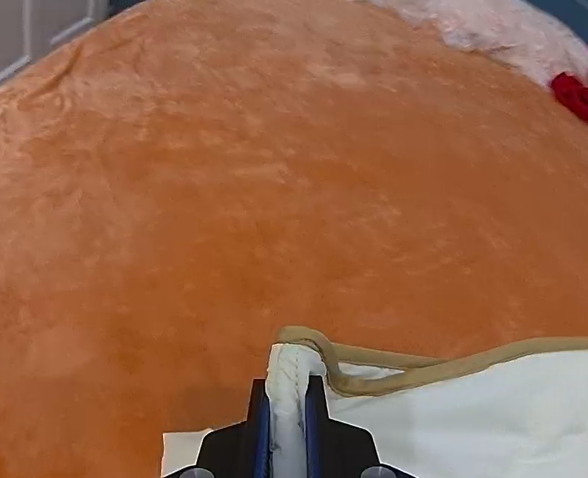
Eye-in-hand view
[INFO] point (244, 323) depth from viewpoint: 285 millimeters
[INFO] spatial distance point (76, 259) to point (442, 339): 281 millimeters
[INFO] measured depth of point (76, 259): 277 millimeters
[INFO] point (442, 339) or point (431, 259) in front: point (442, 339)
